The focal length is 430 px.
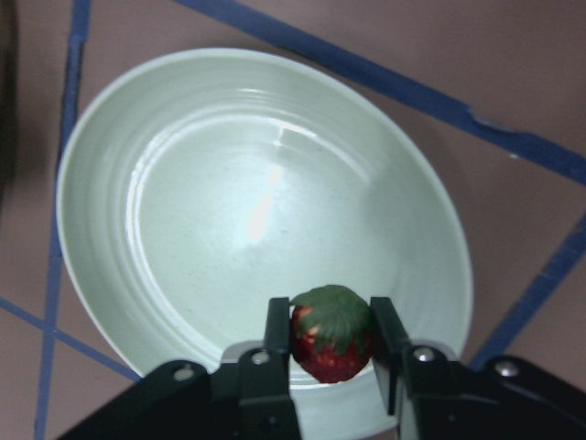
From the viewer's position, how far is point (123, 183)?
21.3 cm

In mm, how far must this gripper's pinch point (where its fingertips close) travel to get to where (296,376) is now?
85

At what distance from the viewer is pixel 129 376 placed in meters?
0.289

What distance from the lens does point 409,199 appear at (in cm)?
17.4

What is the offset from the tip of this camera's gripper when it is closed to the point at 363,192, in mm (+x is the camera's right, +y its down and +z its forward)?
(16, -50, 25)

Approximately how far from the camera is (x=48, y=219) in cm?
25.4

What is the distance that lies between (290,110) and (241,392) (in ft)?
0.377

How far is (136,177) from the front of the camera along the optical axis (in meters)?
0.211

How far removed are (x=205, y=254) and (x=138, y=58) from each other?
0.325 feet

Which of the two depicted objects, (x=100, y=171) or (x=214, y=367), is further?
(x=214, y=367)

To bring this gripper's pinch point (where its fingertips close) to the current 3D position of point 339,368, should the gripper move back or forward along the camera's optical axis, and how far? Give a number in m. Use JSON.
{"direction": "back", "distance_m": 0.019}

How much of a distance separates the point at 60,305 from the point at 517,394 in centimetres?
27.8

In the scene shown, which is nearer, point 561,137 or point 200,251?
point 561,137

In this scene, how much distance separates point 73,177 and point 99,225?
0.029 metres

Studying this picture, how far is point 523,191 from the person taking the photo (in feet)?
0.568

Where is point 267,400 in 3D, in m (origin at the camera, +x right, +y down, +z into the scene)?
(-0.007, 0.037, 0.087)

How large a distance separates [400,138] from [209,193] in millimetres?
97

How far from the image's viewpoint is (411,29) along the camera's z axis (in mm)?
162

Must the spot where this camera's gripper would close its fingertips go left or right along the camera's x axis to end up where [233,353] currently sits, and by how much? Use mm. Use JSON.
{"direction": "left", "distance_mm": 30}

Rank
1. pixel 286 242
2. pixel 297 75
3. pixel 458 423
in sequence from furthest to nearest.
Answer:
pixel 286 242, pixel 297 75, pixel 458 423

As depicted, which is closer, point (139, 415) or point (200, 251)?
point (139, 415)

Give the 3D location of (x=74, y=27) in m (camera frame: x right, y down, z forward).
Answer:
(-0.106, -0.090, 0.200)

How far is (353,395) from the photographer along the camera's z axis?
0.220 meters

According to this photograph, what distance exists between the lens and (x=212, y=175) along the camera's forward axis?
20.3 centimetres

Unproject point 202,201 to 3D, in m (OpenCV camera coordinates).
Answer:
(-0.048, -0.008, 0.210)

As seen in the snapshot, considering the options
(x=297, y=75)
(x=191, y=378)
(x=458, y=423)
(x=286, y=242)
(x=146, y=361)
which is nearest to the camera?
(x=458, y=423)

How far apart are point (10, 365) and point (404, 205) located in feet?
1.066
